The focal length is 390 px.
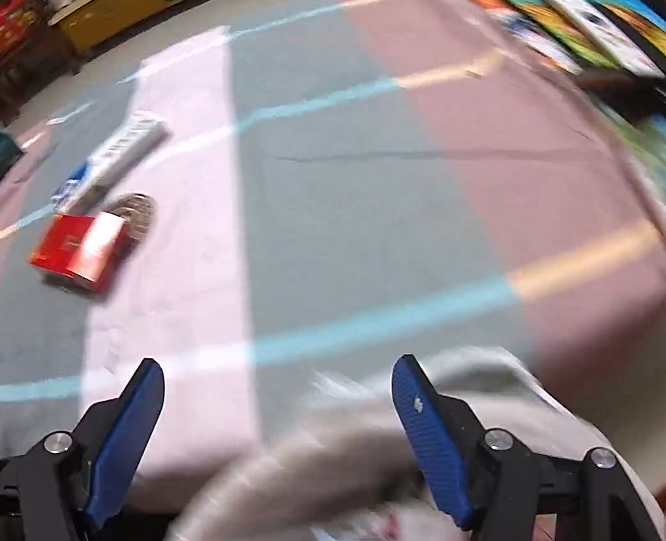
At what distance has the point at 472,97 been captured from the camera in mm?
290

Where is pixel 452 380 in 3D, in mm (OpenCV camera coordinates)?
(60, 54, 183)

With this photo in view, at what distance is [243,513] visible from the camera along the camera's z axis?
0.566 feet

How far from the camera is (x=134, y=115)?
389mm

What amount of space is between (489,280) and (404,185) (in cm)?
8.7

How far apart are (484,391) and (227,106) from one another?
0.329 metres

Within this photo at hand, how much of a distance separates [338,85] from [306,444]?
29.6 cm

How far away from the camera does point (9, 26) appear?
1.343m

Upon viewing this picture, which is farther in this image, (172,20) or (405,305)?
(172,20)

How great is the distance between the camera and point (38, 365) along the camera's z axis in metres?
0.243

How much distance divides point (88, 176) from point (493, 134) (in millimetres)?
357

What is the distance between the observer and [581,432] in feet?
0.506

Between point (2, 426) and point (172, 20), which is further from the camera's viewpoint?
point (172, 20)

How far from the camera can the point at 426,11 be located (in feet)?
1.233

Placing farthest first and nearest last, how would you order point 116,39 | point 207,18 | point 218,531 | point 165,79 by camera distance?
1. point 116,39
2. point 207,18
3. point 165,79
4. point 218,531

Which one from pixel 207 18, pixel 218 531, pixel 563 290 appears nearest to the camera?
pixel 218 531

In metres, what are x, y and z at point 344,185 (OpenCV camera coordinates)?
(0.009, -0.059, 0.270)

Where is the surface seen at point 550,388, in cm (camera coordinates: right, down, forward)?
(12.8, 6.8, 19.7)

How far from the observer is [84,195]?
308 mm

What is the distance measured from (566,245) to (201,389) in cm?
23.9

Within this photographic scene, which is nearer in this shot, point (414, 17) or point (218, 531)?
point (218, 531)

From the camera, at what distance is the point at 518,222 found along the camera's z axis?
22.9 centimetres

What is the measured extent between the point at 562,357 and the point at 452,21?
0.354m
